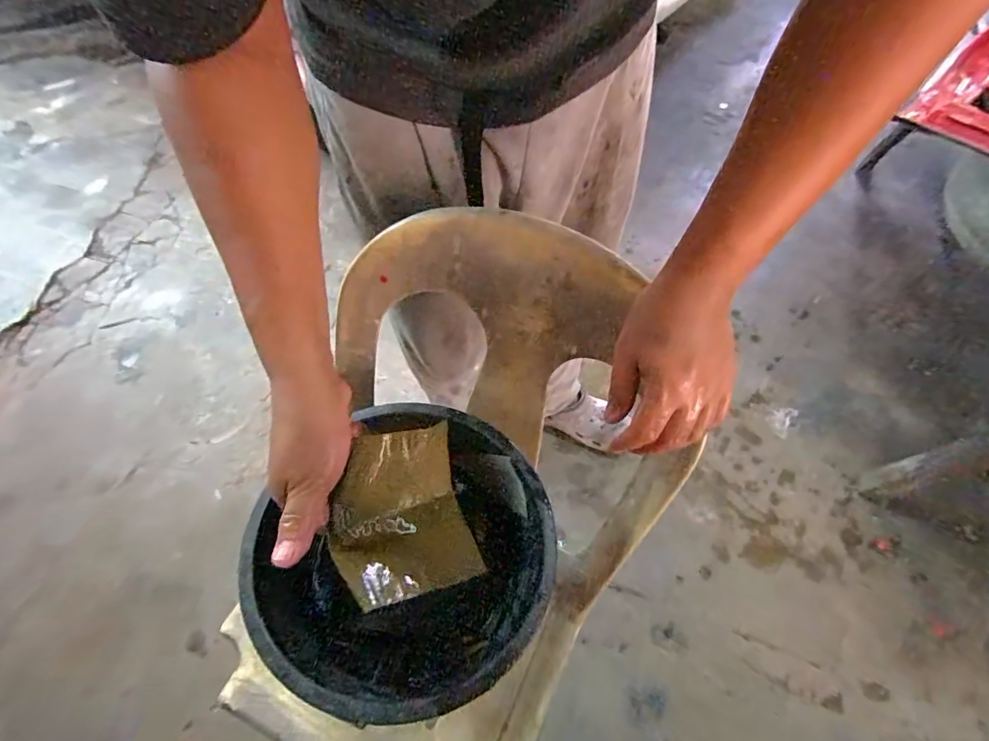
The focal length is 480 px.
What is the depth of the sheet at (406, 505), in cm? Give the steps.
Opposite edges: (362, 432), (409, 599)
Physical size ≈ 13.5 cm
Apparent size = √((409 - 362)² + (599 - 432)²) = 173 px
Depth = focal length × physical size / apparent size = 480 × 13.5 / 173 = 37.5 cm
